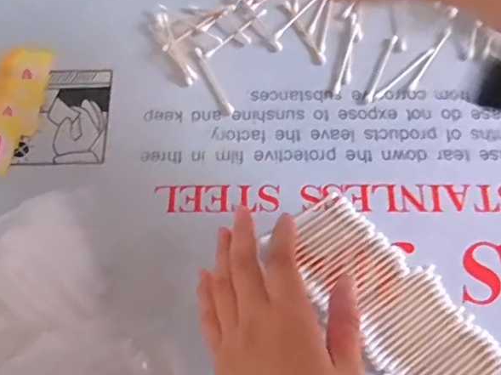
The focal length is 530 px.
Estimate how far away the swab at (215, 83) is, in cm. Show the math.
Edge pixels: (195, 50), (230, 115)
Physical size ≈ 6.2 cm
Size in pixels = sqrt((230 - 195)^2 + (115 - 50)^2) = 74 px
Distance = focal length * physical size / size in pixels = 530 * 6.2 / 74 = 44.4 cm
